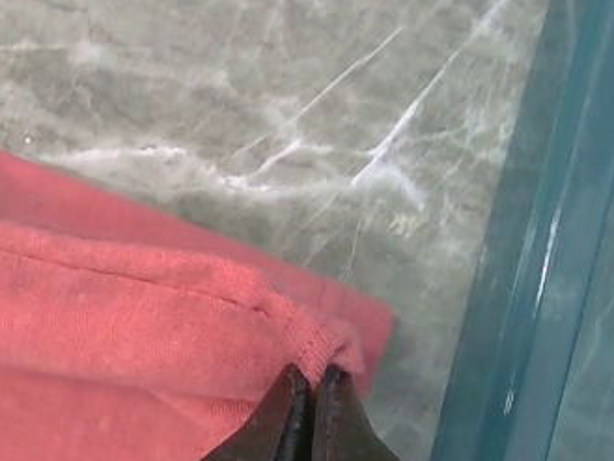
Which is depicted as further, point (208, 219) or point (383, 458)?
point (208, 219)

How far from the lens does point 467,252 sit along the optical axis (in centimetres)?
22.7

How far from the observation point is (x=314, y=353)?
0.146m

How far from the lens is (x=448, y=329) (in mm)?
224

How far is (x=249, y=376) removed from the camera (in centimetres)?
16.7

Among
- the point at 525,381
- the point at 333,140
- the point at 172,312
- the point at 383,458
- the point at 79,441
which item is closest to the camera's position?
the point at 383,458

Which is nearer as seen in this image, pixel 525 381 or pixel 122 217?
pixel 525 381

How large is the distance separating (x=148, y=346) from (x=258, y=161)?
0.067 metres

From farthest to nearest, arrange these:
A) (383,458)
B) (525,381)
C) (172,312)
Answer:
1. (172,312)
2. (525,381)
3. (383,458)

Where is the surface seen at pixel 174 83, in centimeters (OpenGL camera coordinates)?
(-3.6, 4.0, -20.8)

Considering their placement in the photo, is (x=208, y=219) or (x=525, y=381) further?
(x=208, y=219)

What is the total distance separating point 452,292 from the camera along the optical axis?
0.225 m

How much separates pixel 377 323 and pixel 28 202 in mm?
102

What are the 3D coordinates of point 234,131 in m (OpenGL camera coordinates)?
(-0.020, 0.027, -0.211)

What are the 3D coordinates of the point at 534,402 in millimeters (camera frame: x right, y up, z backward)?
(45, -34, -141)

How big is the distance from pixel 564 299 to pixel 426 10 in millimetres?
116

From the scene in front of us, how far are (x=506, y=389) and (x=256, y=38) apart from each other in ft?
0.405

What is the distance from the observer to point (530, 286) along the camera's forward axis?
0.483ft

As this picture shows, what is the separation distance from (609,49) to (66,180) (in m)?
0.136

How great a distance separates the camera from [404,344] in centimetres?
22.1

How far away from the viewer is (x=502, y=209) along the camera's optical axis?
227 millimetres

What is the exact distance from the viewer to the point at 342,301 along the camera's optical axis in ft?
0.702
